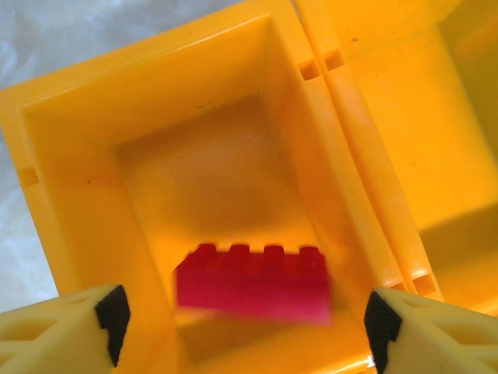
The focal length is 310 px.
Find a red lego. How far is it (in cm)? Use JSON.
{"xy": [274, 284], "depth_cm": 12.0}
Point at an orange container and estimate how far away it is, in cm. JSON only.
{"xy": [227, 128], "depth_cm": 18.9}
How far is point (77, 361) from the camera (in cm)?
6.9
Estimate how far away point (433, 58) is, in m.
0.191
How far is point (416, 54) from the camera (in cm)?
19.1
